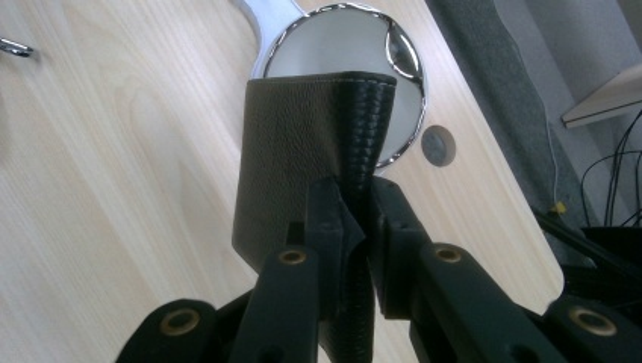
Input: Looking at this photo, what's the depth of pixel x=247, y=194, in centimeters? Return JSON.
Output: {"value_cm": 18}
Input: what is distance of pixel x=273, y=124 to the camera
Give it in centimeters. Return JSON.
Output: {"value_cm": 15}
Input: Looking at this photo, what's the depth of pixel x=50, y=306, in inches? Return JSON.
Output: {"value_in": 9}
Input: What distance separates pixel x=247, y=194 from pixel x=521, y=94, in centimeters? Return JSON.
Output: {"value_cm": 166}
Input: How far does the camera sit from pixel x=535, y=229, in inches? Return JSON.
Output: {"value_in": 17}
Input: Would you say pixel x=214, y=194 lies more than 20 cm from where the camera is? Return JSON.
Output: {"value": true}
